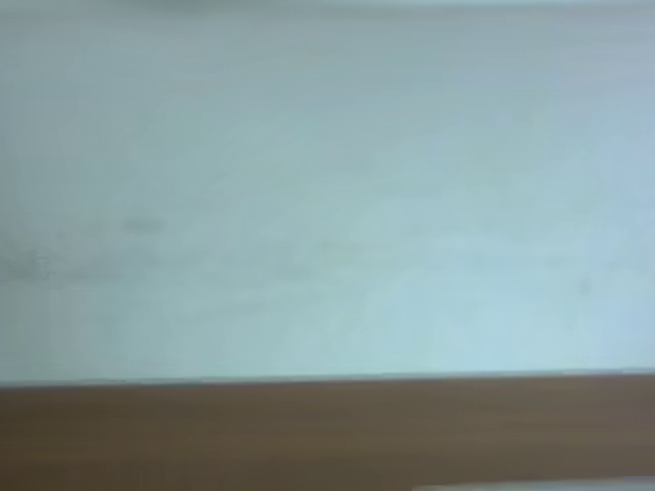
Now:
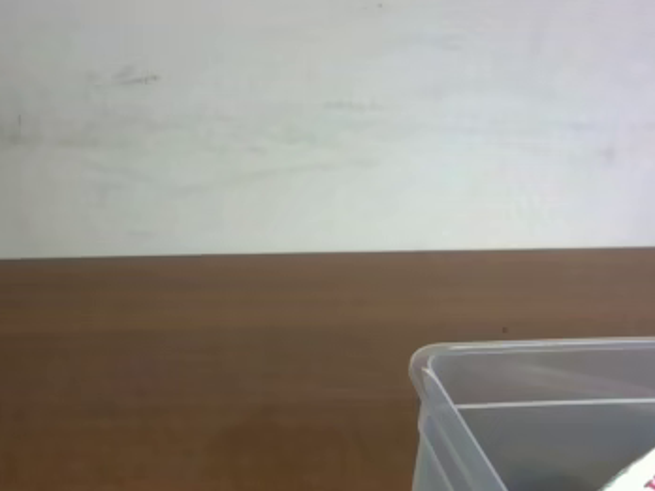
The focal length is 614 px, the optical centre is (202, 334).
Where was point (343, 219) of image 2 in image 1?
[337, 347]
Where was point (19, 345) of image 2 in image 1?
[24, 474]
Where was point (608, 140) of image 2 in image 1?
[582, 274]
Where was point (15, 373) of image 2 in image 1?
out of view
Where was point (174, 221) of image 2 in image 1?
[176, 349]
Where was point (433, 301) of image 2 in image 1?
[427, 429]
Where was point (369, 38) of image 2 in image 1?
[355, 187]
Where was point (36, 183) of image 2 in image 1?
[46, 314]
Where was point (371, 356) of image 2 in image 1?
[367, 487]
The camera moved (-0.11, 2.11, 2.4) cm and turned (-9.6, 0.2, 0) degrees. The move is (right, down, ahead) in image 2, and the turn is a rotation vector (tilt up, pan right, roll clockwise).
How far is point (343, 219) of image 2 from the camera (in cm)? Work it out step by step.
In image 1: (337, 347)
Lens distortion: small
Corrected for the turn = (337, 347) rotated by (9.6, -0.2, 0) degrees = (336, 244)
Disparity in y = 244 - 219 = 25 px
Pixels from centre = 244 - 334 = -90 px
Depth = (focal length * move down - pixels from centre * move ahead) / disparity = (614 * 2.11 - (-90) * 2.4) / 25 = (1295.54 - (-216)) / 25 = 1511.54 / 25 = 60.5 cm
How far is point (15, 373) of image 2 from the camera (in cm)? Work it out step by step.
In image 1: out of view, so can't triangulate
Estimated depth ~ 44.4 cm
